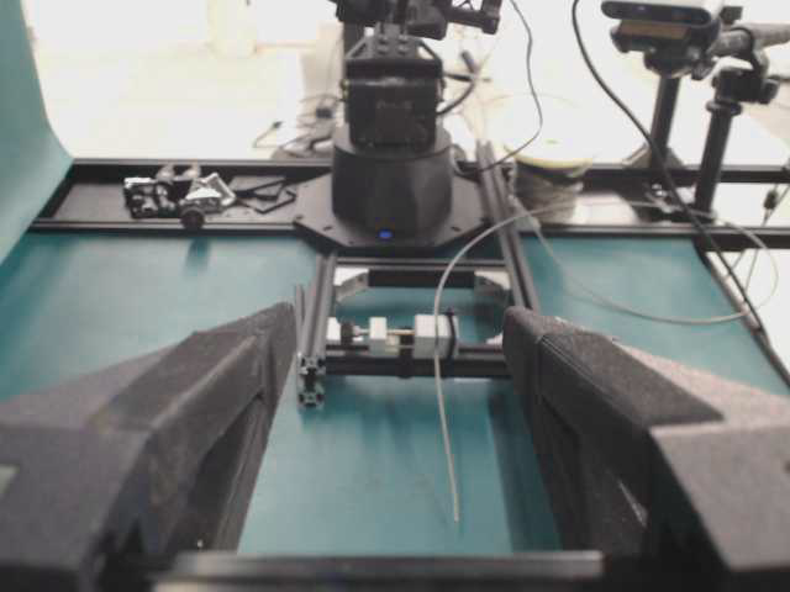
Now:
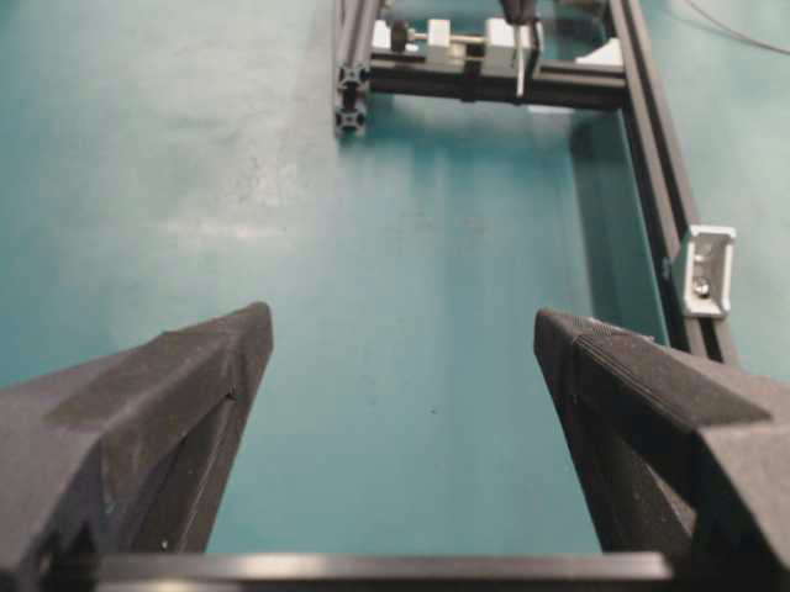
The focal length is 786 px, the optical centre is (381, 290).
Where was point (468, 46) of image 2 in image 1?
[401, 337]
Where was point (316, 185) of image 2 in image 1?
[285, 454]
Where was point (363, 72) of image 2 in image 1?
[320, 360]
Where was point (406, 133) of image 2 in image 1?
[357, 406]
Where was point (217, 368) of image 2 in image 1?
on the gripper
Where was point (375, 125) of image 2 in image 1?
[331, 400]
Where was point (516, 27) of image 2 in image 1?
[436, 321]
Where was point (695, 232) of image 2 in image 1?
hidden
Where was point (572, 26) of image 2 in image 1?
[485, 311]
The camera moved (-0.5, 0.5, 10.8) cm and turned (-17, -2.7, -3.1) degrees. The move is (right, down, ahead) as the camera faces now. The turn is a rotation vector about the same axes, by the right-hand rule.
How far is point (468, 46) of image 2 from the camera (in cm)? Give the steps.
In image 1: (401, 337)
Lens distortion: small
With the camera's turn undone = (401, 337) rotated by (17, 2.7, 3.1) degrees = (443, 102)
Parallax in y = 102 - 46 = 56 px
Pixels from centre = 102 - 290 = -188 px
Depth = (focal length * move down - pixels from centre * move ahead) / parallax = (786 * 0.5 - (-188) * 10.8) / 56 = (393 - (-2030.4)) / 56 = 2423.4 / 56 = 43.3 cm
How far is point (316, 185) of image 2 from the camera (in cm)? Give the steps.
In image 1: (285, 454)
Lens distortion: small
With the camera's turn undone = (285, 454) rotated by (17, 2.7, 3.1) degrees = (322, 214)
Parallax in y = 214 - 185 = 29 px
Pixels from centre = 214 - 290 = -76 px
Depth = (focal length * move down - pixels from centre * move ahead) / parallax = (786 * 0.5 - (-76) * 10.8) / 29 = (393 - (-820.8)) / 29 = 1213.8 / 29 = 41.9 cm
